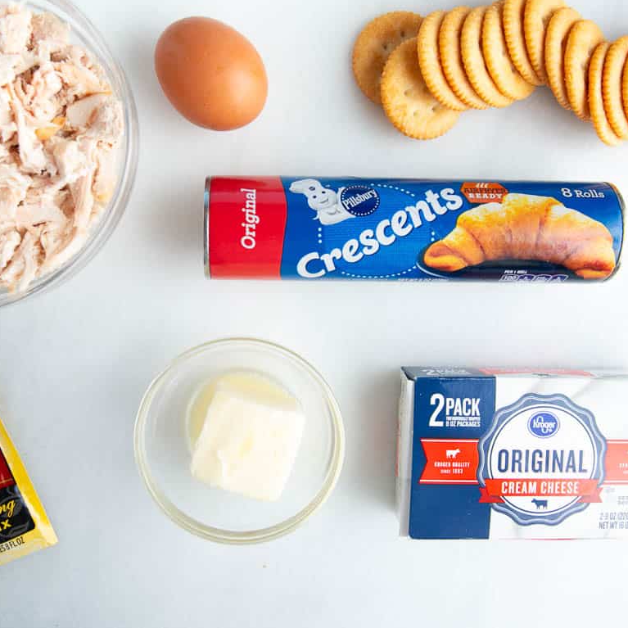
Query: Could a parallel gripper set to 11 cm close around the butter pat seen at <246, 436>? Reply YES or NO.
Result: YES
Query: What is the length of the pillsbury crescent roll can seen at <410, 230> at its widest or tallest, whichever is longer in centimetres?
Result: 19.3 cm
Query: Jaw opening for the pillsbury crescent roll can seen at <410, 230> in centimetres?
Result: 4.7 cm
